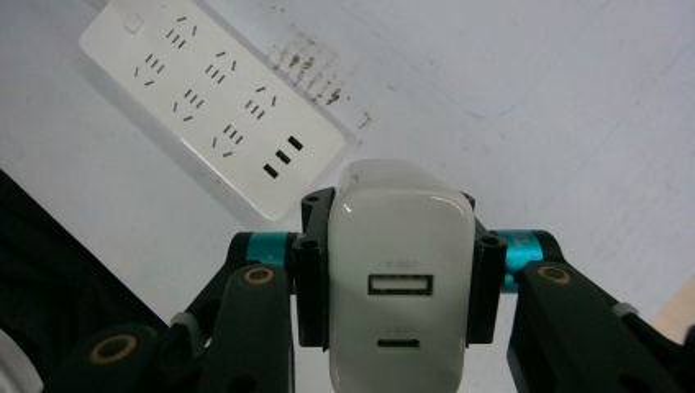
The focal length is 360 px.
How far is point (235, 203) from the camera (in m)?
0.299
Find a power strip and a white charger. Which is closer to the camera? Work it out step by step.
Power strip: pixel (210, 92), depth ≈ 27.1 cm
White charger: pixel (402, 225), depth ≈ 7.4 cm
Comparison: 7.4 < 27.1
Closer to the camera: white charger
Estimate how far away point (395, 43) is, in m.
0.294
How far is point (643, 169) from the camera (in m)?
0.280
